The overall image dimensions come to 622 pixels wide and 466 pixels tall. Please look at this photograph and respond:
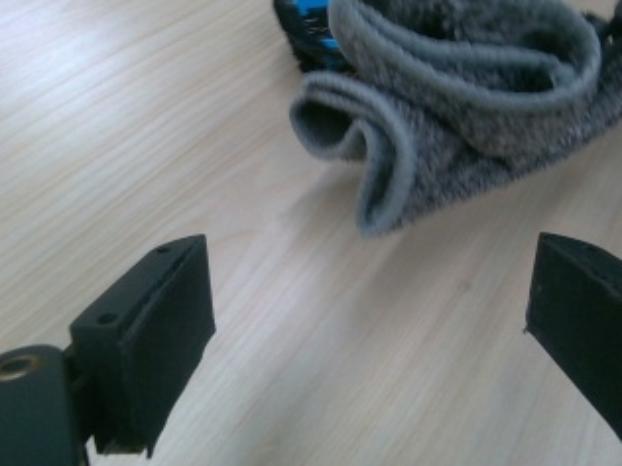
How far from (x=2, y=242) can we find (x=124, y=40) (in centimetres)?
13.3

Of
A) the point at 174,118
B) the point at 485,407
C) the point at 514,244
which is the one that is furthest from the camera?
the point at 174,118

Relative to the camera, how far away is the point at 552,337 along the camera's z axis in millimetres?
80

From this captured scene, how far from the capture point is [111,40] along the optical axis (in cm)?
24.4

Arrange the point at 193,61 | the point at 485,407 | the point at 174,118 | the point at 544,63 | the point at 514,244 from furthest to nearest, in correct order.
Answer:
the point at 193,61
the point at 174,118
the point at 514,244
the point at 485,407
the point at 544,63

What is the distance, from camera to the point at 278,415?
15.3 centimetres

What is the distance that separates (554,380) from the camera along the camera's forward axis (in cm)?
16.4

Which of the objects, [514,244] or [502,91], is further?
[514,244]

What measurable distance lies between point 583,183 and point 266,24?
0.663ft

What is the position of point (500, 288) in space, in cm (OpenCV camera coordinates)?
(8.3, 2.4, 18.3)

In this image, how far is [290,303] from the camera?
173mm

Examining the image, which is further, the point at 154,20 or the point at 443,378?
the point at 154,20

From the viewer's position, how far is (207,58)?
0.24 metres

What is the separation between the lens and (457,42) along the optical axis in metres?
0.14

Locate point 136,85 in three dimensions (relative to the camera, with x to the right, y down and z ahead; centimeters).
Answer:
(-9.1, -7.8, 22.8)

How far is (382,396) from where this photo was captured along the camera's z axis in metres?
0.16

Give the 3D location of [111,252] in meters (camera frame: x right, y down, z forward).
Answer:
(-0.082, 0.008, 0.179)

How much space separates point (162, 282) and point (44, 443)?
3.0 centimetres

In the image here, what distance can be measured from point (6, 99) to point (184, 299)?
0.20 meters

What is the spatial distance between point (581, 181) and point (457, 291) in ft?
0.33

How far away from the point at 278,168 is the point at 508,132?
105 millimetres

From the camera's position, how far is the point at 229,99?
22.8cm

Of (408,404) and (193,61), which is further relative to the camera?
(193,61)
